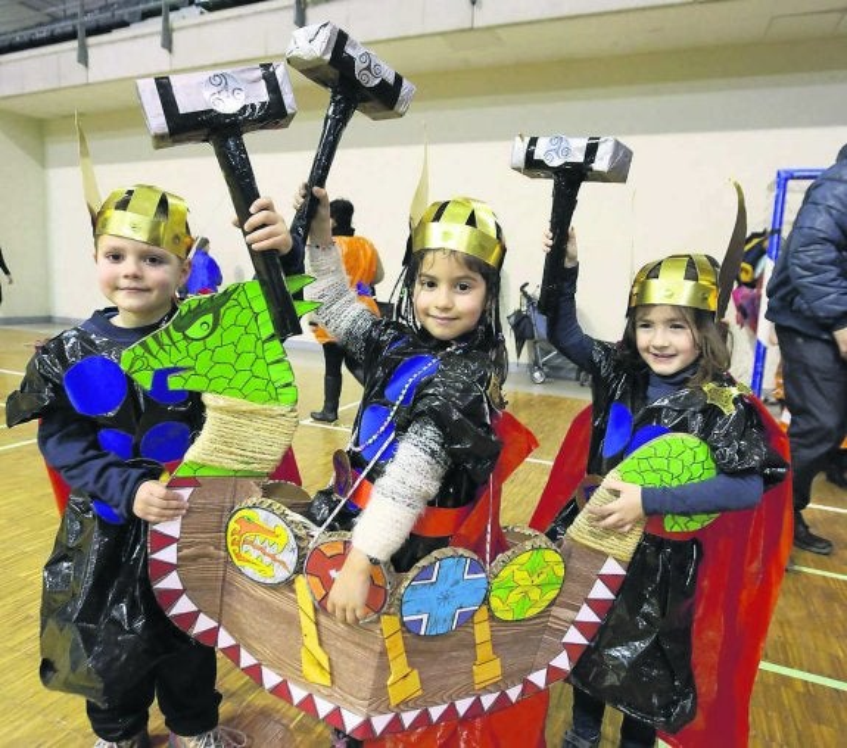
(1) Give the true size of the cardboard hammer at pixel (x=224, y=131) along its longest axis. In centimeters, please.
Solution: Approximately 43cm
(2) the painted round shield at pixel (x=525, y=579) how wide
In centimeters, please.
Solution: Approximately 16cm
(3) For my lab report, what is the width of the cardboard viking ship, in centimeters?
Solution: Approximately 90cm
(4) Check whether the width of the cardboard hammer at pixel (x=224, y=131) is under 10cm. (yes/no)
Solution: No
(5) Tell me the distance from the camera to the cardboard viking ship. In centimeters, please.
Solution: Approximately 143cm
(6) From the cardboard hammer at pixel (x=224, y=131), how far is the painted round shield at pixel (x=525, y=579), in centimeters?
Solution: Approximately 88cm
